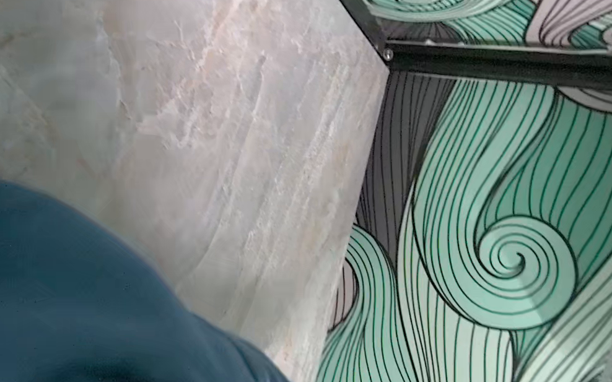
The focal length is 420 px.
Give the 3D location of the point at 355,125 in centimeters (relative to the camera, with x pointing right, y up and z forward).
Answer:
(5.0, 6.8, 48.8)

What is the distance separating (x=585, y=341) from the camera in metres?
0.556

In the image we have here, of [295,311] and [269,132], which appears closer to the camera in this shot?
[269,132]

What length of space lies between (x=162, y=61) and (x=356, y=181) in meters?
0.372

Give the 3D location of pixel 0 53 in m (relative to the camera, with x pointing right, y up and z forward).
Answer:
(-0.099, 0.042, 0.119)

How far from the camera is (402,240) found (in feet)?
2.058

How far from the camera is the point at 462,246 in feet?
1.971

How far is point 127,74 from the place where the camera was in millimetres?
170

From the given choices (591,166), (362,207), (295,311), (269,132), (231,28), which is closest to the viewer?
(231,28)

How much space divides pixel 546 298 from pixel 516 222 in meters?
0.091

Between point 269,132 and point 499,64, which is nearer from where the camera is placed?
point 269,132

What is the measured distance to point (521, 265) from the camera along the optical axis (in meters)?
0.578

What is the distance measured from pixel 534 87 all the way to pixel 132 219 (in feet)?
1.739

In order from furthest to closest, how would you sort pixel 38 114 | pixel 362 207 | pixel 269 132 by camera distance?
pixel 362 207
pixel 269 132
pixel 38 114

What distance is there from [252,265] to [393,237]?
1.162 feet

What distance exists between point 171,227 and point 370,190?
0.449 metres

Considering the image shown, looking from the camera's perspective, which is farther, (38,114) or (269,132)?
(269,132)

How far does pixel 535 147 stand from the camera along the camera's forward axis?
568 mm

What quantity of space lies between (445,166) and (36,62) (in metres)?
0.546

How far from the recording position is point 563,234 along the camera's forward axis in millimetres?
562

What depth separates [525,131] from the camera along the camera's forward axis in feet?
1.872

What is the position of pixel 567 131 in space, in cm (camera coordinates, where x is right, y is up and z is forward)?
(29.5, 6.4, 55.7)

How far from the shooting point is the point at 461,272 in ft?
1.978
